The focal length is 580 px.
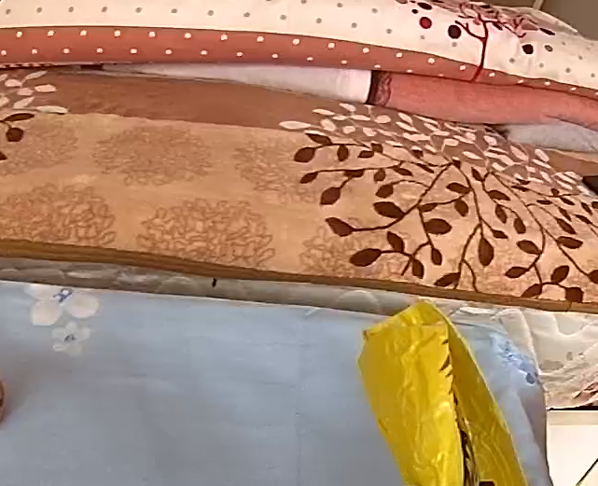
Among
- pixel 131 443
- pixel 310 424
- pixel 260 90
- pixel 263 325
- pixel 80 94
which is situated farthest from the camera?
pixel 260 90

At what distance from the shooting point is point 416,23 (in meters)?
0.595

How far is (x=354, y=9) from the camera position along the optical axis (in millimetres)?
586

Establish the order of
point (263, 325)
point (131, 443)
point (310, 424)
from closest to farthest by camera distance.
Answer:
point (131, 443)
point (310, 424)
point (263, 325)

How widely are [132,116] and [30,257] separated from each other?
0.187 meters

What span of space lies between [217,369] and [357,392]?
79 mm

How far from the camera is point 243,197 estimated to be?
1.503 feet

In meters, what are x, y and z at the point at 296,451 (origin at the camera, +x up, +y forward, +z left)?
(-0.102, 0.272, 0.004)

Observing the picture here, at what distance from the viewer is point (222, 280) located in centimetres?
43.9

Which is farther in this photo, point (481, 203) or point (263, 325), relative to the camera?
point (481, 203)

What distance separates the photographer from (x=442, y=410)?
0.107m

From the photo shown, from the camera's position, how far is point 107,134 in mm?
498

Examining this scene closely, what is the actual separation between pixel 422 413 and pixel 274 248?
33.7cm

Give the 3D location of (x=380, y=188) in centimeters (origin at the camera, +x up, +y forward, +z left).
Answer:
(4.7, 49.9, -6.9)

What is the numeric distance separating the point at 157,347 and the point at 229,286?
137 mm

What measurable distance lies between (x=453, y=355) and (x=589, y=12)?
245.5cm

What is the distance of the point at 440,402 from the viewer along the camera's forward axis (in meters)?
0.109

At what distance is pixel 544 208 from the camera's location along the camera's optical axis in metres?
0.547

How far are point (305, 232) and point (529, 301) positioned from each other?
0.209m

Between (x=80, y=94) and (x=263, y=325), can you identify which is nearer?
(x=263, y=325)

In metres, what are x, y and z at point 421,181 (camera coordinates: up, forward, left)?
(0.058, 0.523, -0.111)

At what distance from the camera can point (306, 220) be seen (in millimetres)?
456
